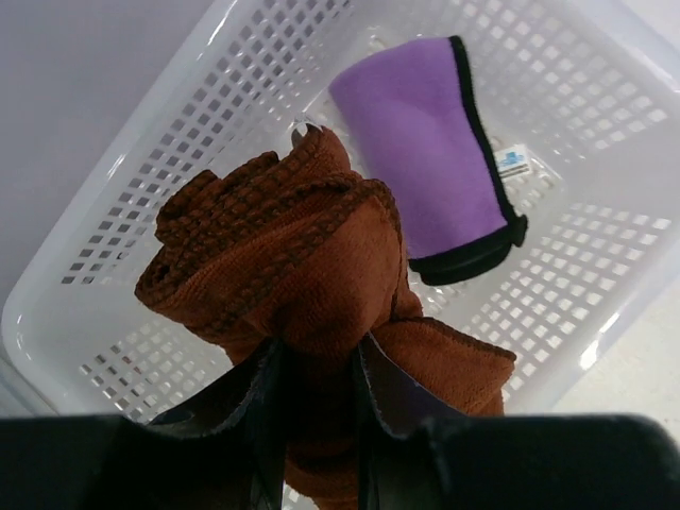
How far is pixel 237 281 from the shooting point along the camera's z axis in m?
0.120

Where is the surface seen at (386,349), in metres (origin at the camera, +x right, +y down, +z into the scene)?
(0.013, 0.031, 0.140)

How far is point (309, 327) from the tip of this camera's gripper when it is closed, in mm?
30

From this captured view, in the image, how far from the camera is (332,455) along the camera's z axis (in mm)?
124

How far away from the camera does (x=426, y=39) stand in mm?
246

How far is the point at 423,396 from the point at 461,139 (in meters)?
0.205

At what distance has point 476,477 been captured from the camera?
31 millimetres

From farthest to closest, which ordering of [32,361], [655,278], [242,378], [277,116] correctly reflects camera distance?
1. [277,116]
2. [32,361]
3. [655,278]
4. [242,378]

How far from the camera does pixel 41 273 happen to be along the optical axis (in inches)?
8.95

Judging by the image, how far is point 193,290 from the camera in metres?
0.123

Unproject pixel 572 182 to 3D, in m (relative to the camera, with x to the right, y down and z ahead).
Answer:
(0.155, -0.053, 0.283)

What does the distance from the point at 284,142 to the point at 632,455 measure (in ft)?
0.994

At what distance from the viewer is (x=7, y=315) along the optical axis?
0.752 feet

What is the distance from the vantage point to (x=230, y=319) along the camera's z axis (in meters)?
0.123

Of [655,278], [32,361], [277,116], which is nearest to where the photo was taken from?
[655,278]

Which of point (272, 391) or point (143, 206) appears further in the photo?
point (143, 206)

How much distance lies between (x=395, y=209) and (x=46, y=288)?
0.213 metres

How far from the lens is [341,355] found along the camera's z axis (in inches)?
4.75

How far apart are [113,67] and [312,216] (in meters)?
0.282

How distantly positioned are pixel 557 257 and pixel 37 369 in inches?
12.58

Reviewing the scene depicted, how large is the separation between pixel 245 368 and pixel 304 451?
0.042 meters

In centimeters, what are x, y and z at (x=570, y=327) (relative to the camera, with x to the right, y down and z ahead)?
(12.2, 3.8, 22.5)

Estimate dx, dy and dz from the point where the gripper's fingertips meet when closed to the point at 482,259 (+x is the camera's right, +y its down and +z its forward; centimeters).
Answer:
(9.2, -2.4, 10.6)

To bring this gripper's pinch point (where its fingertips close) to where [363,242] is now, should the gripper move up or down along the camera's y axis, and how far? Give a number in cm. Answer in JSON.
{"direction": "up", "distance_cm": 2.9}

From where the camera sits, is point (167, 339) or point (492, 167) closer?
point (492, 167)

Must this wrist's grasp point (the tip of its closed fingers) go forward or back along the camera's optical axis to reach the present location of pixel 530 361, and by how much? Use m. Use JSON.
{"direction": "forward", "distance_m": 0.084}

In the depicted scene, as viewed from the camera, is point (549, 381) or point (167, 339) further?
point (167, 339)
